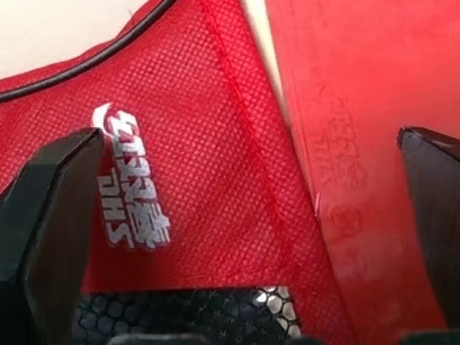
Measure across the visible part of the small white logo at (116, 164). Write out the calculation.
True size ≈ 3.6 cm
Endpoints: (98, 107), (144, 248)
Apparent size = √((144 - 98)² + (248 - 107)²) = 148 px
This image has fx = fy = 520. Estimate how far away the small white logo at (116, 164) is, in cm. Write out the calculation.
Depth = focal length · true size / apparent size = 520 · 3.6 / 148 = 12.6 cm
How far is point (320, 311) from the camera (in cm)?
11.2
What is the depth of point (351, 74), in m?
0.12
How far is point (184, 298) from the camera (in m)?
0.12
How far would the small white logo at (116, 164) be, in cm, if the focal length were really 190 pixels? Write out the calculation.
Depth = focal length · true size / apparent size = 190 · 3.6 / 148 = 4.6 cm
